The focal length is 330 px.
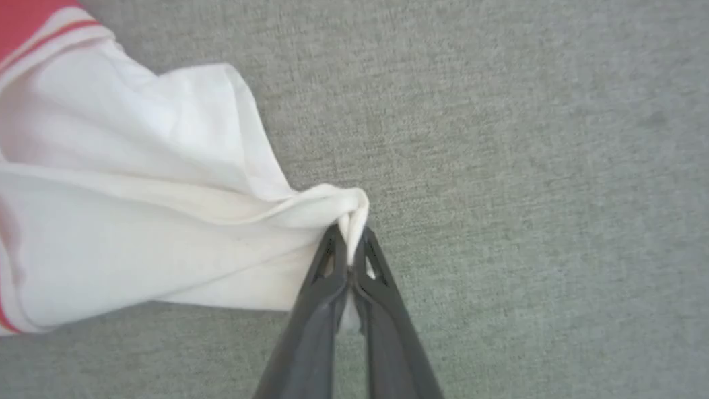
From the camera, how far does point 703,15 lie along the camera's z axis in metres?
0.117

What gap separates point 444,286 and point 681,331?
0.292 feet

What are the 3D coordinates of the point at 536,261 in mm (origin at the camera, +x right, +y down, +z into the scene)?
(64, 22, 120)

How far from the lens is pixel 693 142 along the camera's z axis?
4.61 inches

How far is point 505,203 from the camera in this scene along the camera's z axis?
0.116m

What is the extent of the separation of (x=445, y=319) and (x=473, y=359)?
0.019 metres

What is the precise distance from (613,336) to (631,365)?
0.015 meters

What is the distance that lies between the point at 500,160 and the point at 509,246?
3.0cm

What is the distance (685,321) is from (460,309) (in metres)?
0.083

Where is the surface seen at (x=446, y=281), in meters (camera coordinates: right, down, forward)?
(0.032, 0.029, 0.117)

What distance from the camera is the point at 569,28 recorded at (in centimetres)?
11.7

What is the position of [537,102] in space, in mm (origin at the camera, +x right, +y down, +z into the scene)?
(63, -33, 117)

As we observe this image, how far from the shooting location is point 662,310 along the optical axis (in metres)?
0.120

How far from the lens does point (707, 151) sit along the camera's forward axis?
118 millimetres

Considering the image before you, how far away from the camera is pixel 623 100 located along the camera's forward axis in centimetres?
11.6

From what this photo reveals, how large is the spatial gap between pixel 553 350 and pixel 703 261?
2.46 inches

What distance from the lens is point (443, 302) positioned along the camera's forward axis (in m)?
0.117

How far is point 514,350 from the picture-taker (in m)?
0.122
